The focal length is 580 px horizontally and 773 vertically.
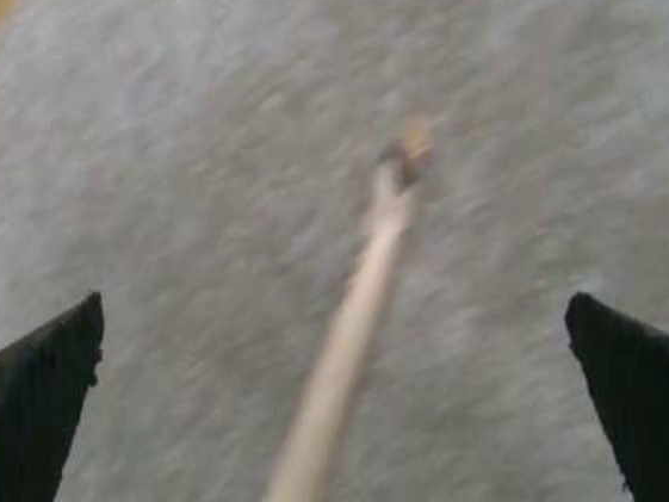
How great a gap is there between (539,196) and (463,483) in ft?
0.251

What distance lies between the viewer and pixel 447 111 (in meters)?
0.221

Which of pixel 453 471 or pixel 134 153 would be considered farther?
pixel 134 153

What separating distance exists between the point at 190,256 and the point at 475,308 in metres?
0.114

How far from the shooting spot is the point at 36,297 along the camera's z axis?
25.9 cm

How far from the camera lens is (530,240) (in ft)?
0.631

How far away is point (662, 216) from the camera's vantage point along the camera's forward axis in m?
0.184

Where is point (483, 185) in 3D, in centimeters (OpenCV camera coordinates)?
(5.0, -1.6, 20.5)

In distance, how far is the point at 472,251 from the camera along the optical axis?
0.195 m

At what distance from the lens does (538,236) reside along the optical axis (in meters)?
0.192

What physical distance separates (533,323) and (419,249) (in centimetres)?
4.1

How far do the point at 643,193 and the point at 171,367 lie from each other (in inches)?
6.58

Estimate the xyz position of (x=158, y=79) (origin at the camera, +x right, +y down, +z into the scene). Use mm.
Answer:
(-85, -62, 281)

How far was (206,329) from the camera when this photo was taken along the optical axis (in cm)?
21.9

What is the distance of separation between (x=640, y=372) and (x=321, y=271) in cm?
12.3

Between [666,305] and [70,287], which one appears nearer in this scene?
[666,305]

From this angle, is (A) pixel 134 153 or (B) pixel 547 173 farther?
(A) pixel 134 153

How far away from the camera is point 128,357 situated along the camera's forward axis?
0.227 m

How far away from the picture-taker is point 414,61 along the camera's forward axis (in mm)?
234

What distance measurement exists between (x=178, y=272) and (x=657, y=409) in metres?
0.179

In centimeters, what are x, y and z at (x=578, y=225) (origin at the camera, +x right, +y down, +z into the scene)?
(7.7, -0.6, 19.0)
